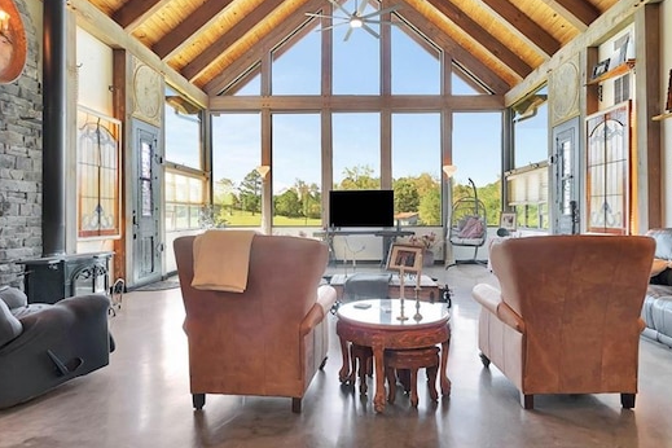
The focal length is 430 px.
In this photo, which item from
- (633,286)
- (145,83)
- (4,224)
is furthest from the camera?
(145,83)

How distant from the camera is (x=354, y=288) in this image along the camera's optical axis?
4.39 m

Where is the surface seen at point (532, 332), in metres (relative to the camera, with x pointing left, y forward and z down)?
(-1.08, 2.31, 0.59)

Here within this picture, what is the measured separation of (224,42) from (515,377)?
300 inches

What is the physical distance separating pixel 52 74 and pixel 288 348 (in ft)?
12.1

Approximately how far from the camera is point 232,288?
7.30 feet

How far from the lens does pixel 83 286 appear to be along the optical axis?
508cm

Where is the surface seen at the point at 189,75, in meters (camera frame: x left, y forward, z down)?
(2.71, 8.01, -2.77)

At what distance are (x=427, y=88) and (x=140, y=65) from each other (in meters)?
5.41

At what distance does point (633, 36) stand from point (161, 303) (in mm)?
6578

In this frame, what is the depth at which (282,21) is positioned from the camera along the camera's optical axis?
8.76 meters

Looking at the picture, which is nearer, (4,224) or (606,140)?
(4,224)

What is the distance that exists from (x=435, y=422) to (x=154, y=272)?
18.7 ft

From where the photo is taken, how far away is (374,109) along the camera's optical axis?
8.84 m

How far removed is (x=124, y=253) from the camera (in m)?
6.01

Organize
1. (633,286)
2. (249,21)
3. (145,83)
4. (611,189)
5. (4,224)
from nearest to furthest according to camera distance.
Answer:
(633,286)
(4,224)
(611,189)
(145,83)
(249,21)

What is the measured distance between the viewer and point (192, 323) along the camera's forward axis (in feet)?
7.97

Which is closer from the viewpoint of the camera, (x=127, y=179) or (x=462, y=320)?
(x=462, y=320)

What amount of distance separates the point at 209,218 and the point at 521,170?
629 cm

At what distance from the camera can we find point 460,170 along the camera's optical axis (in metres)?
8.81

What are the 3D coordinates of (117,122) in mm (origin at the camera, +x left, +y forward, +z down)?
(2941, 5878, -1378)

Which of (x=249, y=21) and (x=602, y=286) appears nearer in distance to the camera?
(x=602, y=286)

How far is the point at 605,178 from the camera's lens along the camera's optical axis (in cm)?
549
